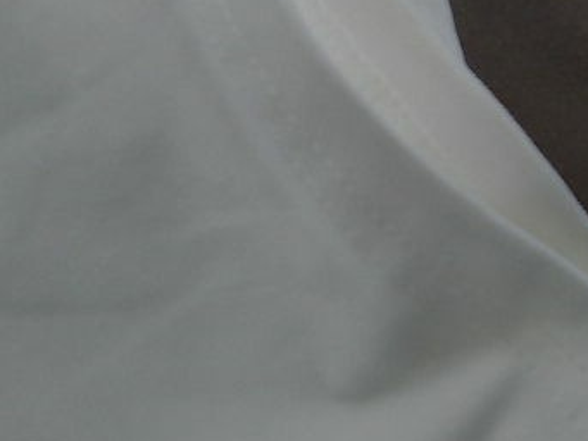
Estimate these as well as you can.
What depth would a depth sensor at the camera report for point (433, 390)? Use a full sentence.
Measured from the camera, point (433, 390) is 14.4 centimeters away.
How far apart, point to point, are point (433, 390) and point (418, 14)? Use a full sentence.
distance from point (433, 390) to point (418, 14) is roughly 6.9 centimeters
what depth is point (414, 345) at
Use a full sentence.
The estimated depth of point (414, 345) from the camera is 14.4 centimeters.
Give me the range from the camera to point (38, 147). Use a full sentence.
The camera sees point (38, 147) at a depth of 15.5 centimeters.
Estimate how far from the lens point (31, 379) is. Use a full sentence.
The distance between the camera and point (31, 379) comes out to 15.4 centimeters.
